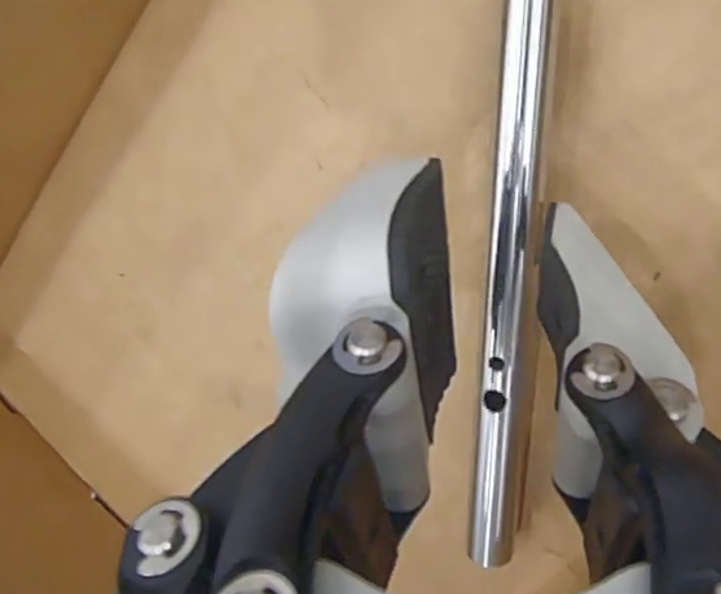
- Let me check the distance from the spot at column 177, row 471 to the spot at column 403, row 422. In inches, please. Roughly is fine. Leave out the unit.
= 6
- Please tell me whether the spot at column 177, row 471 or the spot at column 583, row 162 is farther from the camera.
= spot at column 177, row 471
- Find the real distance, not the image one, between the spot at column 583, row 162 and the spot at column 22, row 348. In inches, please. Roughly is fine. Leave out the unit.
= 8
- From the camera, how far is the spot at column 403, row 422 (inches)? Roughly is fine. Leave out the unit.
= 4
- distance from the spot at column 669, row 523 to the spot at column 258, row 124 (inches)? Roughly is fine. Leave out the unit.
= 6
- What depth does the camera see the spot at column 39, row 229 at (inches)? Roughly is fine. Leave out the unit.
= 8
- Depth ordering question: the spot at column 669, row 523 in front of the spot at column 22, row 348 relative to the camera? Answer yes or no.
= yes
